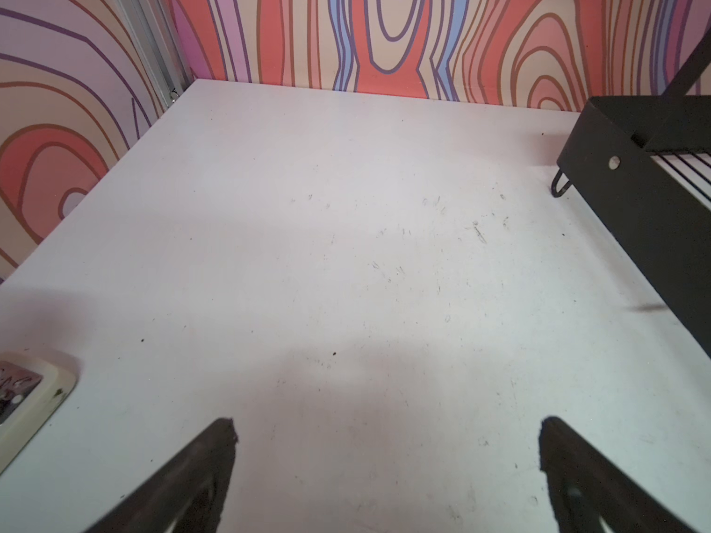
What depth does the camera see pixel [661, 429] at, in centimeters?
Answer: I'd estimate 14.9 centimeters.
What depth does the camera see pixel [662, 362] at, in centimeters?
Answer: I'd estimate 16.9 centimeters.
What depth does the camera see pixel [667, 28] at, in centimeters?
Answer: I'd estimate 31.2 centimeters.
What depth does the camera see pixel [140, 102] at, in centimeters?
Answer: I'd estimate 39.2 centimeters.
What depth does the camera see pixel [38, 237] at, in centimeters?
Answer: I'd estimate 30.2 centimeters.
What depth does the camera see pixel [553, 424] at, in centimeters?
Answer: I'd estimate 8.4 centimeters.
